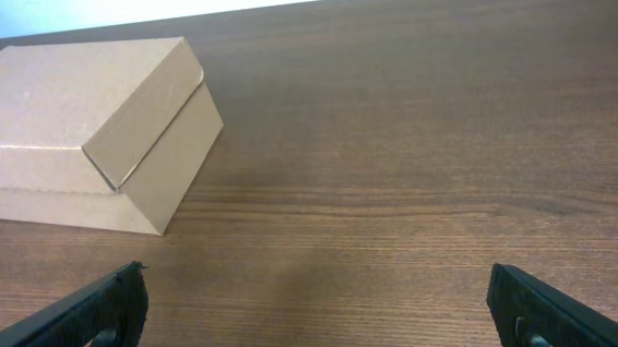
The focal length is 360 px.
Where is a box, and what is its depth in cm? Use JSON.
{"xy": [99, 122], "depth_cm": 22.2}
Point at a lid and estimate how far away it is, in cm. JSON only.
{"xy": [80, 100], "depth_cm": 24.6}
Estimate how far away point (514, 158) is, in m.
0.28
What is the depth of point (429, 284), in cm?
22.2
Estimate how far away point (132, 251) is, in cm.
27.3
